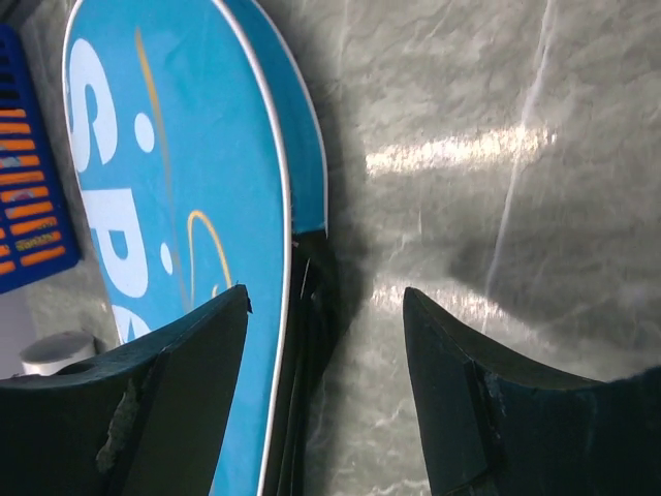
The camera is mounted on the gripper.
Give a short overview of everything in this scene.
Two black gripper fingers reach in from the bottom of the view over a shiny, grey, marble-like surface. On the left is a bright blue item with a rounded end, white lettering and a pale edge, with something black beside it. Part of a slotted blue basket and a whitish, round-topped object are also visible at the far left.
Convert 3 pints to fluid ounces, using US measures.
Three US pints equal 48 US fluid ounces.
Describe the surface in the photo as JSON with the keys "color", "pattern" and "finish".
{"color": "grey", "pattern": "marble-like with pale veins", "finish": "shiny"}
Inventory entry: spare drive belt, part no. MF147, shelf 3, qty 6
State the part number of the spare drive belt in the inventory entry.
MF147
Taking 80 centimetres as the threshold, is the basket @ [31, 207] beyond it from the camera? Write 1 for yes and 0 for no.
0
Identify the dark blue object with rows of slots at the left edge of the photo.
It looks like a plastic basket, with something orange showing through its slots.
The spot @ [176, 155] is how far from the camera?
21.0 centimetres
